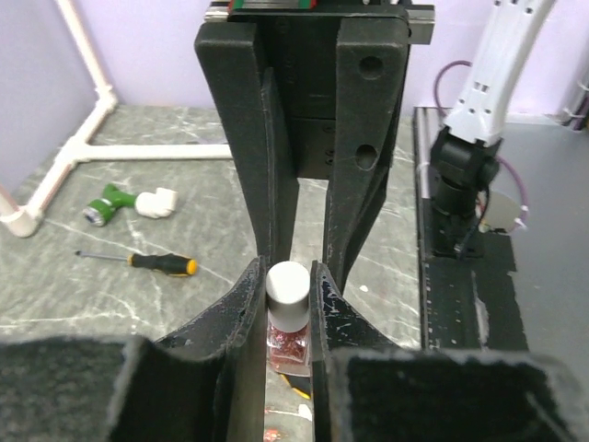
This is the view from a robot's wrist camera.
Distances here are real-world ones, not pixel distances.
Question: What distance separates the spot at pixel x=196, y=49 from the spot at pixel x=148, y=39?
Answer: About 788mm

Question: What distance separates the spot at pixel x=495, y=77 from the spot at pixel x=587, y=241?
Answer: About 296mm

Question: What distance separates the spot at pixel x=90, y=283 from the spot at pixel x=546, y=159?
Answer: About 768mm

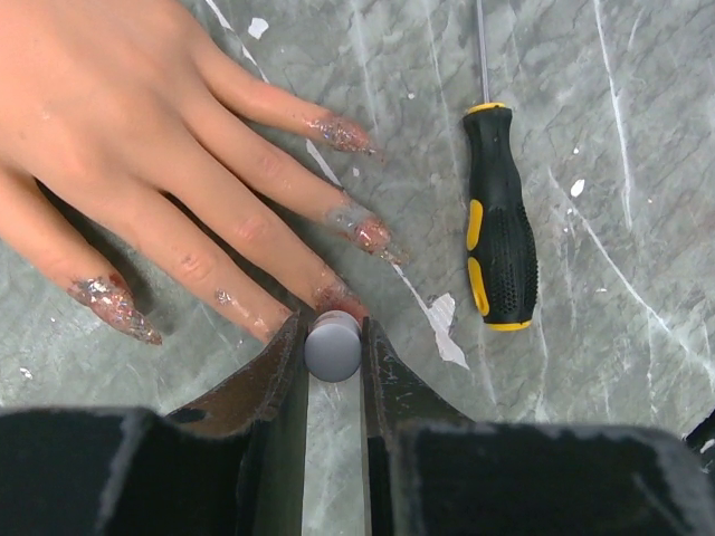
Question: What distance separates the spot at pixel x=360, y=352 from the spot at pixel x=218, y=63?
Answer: About 103mm

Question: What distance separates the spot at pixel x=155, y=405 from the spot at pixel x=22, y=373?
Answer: About 44mm

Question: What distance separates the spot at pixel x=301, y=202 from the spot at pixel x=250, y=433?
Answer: About 109mm

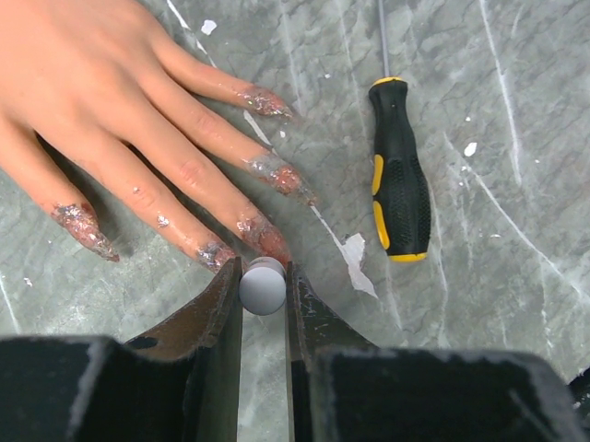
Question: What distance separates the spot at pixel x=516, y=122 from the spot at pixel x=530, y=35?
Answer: About 47mm

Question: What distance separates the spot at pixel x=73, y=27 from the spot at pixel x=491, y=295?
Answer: About 224mm

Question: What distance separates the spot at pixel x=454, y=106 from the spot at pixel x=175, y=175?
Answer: About 143mm

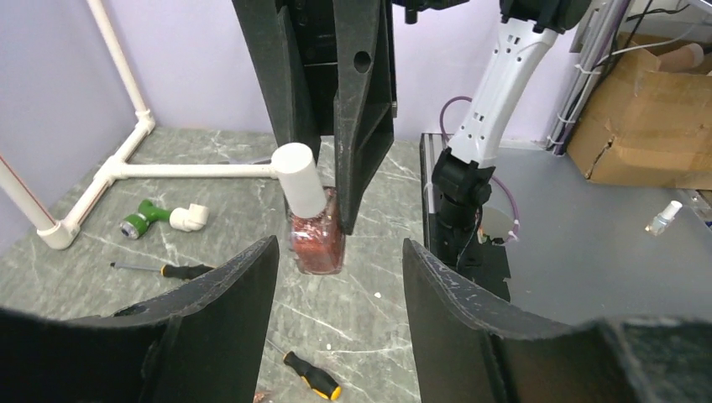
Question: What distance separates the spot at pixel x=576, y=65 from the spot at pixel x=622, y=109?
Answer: About 132mm

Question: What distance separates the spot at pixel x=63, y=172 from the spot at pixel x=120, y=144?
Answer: About 156mm

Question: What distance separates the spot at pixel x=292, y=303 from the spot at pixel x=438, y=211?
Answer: About 293mm

